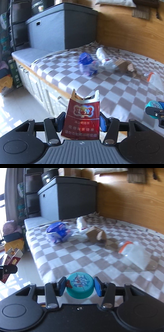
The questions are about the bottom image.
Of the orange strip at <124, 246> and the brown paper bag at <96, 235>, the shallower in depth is the orange strip.
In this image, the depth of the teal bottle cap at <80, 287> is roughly 4.9in.
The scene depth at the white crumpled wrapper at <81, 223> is 16.9in.
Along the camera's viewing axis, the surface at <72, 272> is 8.8in out.
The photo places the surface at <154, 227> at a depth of 17.3in.
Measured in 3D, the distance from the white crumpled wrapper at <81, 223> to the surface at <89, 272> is 10.8in.
